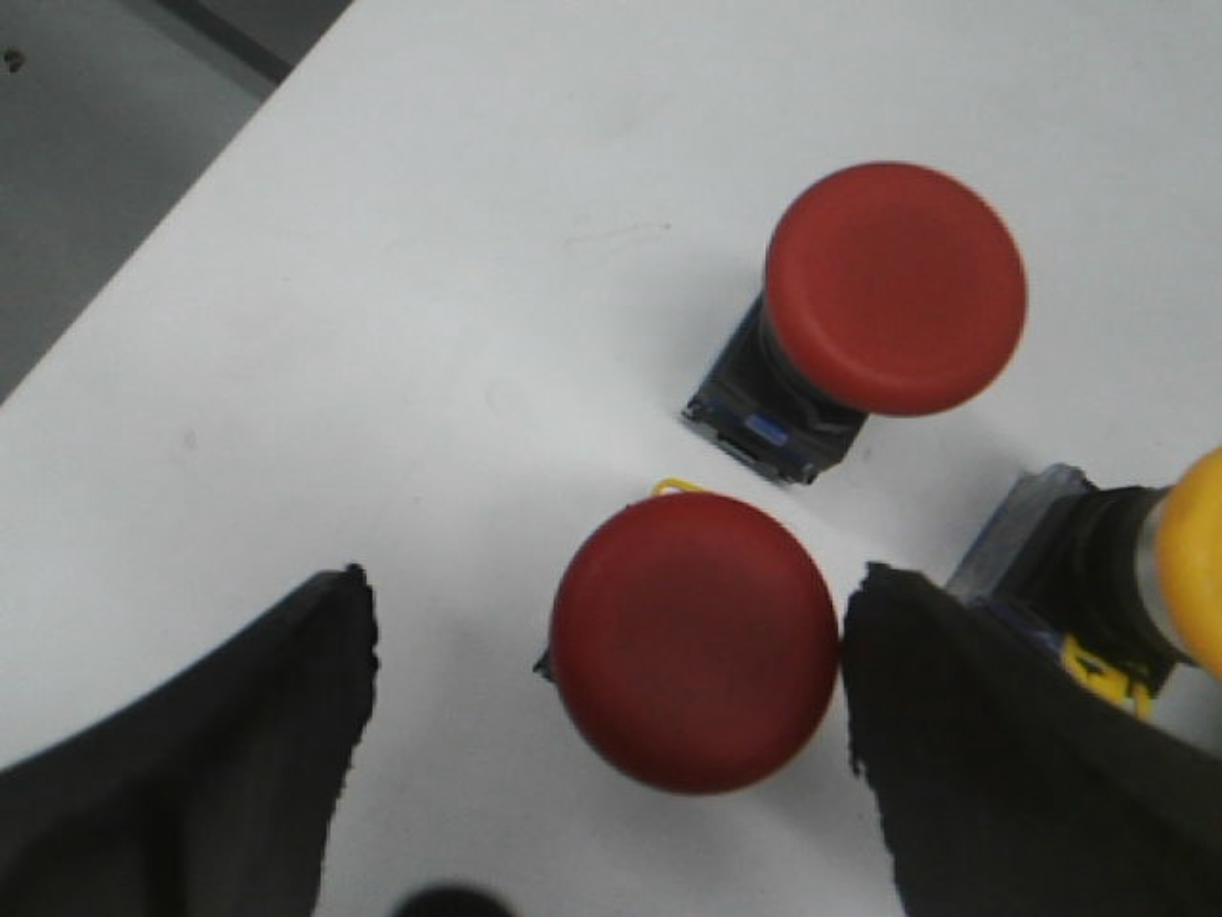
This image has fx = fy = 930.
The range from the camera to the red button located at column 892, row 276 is 13.5 cm.
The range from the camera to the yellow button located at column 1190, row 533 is 13.2 cm.
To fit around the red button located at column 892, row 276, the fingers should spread 3.7 cm.
